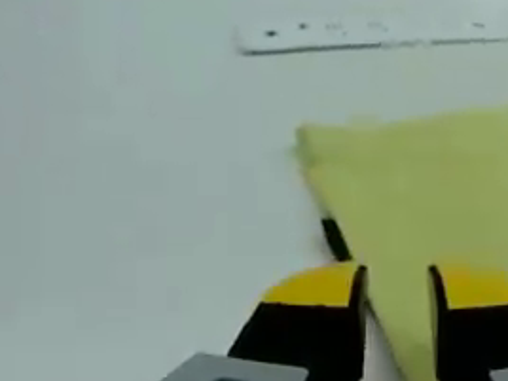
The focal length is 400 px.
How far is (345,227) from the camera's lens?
20.6 cm

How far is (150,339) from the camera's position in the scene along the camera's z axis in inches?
6.87

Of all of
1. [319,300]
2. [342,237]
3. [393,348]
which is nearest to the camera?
[319,300]

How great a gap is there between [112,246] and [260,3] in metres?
0.311

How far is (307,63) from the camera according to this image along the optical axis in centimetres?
31.6

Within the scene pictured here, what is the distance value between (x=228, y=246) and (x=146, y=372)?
0.078 m

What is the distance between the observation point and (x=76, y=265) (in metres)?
0.200

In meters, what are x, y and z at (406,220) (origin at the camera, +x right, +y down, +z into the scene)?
(0.081, 0.018, 0.206)

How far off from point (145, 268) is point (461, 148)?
20.5 cm

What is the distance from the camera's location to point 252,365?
0.256 feet

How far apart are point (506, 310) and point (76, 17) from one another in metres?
0.467

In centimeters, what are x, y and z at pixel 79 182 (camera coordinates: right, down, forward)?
(-11.3, 0.2, 23.9)

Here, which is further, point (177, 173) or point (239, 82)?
point (239, 82)

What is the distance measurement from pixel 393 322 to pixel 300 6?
33.7 centimetres

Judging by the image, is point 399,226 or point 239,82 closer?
point 399,226

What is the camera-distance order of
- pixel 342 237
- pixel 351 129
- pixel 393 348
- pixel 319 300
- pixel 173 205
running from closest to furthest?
pixel 319 300 < pixel 393 348 < pixel 342 237 < pixel 173 205 < pixel 351 129

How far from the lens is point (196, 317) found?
0.182m

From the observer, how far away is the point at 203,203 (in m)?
0.226

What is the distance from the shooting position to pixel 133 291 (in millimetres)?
191

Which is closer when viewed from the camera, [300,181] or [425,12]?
[300,181]

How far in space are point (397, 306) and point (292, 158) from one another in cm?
11.1

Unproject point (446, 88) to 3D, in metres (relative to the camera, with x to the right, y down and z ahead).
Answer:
(0.152, -0.080, 0.286)

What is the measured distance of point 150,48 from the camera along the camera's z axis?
0.342m
